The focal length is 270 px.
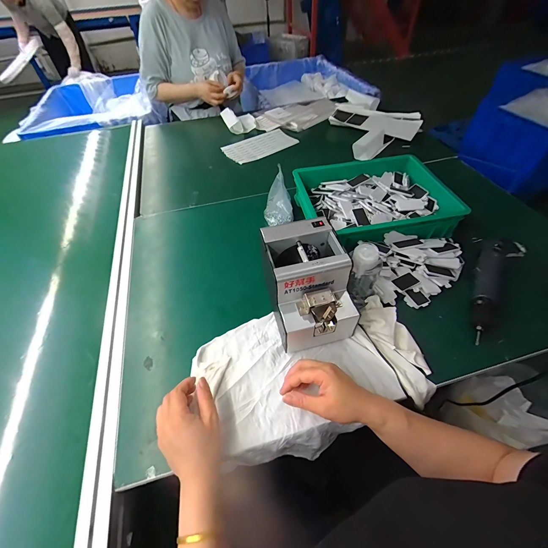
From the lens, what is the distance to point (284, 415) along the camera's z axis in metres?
0.420

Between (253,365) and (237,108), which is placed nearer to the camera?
(253,365)

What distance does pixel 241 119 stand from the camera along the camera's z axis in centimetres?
105.8

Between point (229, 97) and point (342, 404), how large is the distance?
118.2 centimetres

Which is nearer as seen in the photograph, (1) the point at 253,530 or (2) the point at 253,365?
(2) the point at 253,365

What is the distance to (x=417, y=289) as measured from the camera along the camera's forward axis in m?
0.542

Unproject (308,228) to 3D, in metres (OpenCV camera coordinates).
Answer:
(0.060, -0.078, 0.471)

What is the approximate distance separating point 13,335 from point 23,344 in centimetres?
9.4

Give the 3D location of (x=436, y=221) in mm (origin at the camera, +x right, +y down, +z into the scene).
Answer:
(359, -115, 599)

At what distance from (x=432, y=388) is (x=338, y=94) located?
56.44 inches

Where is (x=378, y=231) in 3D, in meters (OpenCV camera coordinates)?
(0.226, -0.092, 0.589)

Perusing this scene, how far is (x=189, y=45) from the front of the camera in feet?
3.468

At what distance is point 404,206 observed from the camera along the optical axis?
691 millimetres

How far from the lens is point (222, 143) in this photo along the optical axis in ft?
3.339

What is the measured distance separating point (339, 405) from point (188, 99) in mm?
1292

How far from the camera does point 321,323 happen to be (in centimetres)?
43.4

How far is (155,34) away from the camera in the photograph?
3.306 feet

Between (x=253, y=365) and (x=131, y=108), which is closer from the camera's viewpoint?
(x=253, y=365)

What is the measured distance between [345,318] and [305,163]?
0.724 m

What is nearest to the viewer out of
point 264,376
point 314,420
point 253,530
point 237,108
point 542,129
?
point 314,420

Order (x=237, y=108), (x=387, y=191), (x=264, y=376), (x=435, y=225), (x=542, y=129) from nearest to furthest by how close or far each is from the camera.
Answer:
1. (x=264, y=376)
2. (x=435, y=225)
3. (x=387, y=191)
4. (x=237, y=108)
5. (x=542, y=129)

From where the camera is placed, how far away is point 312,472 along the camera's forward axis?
22.86 inches

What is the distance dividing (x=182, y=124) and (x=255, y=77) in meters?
0.622
